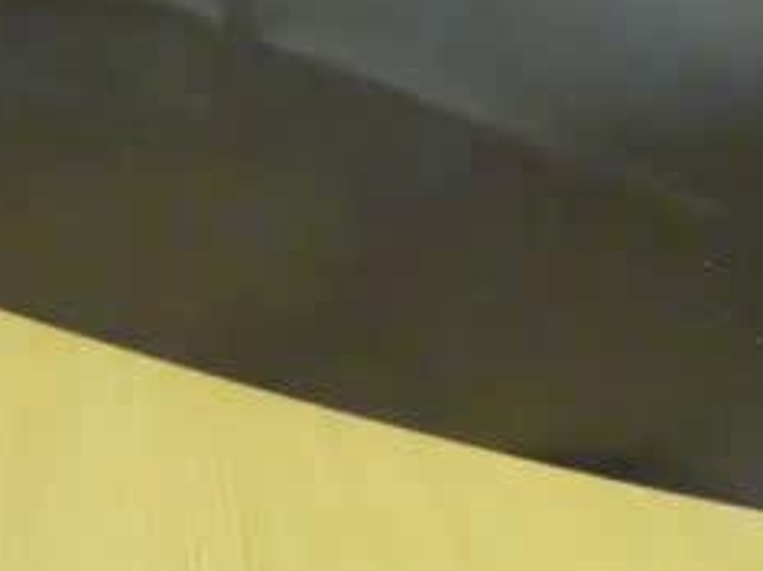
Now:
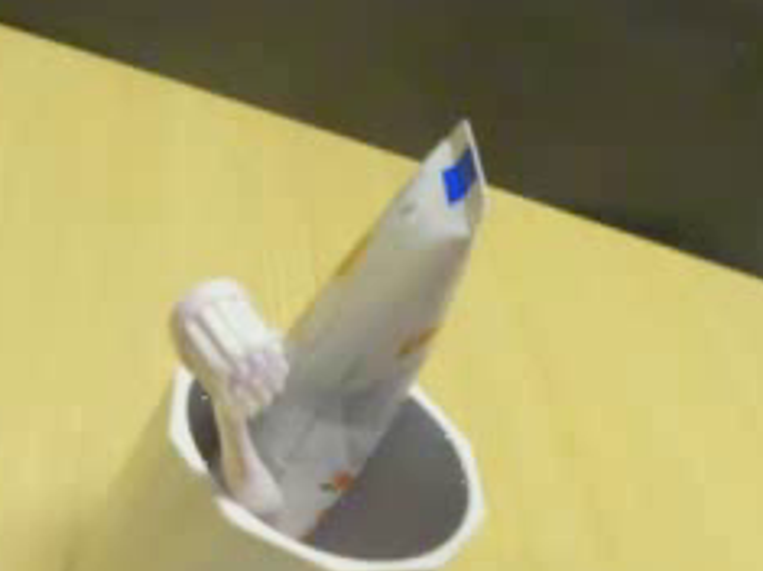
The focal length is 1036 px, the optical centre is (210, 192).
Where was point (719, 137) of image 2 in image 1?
[685, 365]
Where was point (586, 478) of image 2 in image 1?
out of view
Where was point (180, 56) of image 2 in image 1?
[90, 300]
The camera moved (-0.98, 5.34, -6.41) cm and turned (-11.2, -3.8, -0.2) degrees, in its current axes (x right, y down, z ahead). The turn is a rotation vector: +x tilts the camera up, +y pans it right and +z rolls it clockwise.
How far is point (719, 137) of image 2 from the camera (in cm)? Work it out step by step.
In image 1: (685, 365)
Lens distortion: too large to triangulate
Depth ≈ 68.9 cm
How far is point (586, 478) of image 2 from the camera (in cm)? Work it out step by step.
In image 1: out of view, so can't triangulate
Depth ≈ 43.3 cm
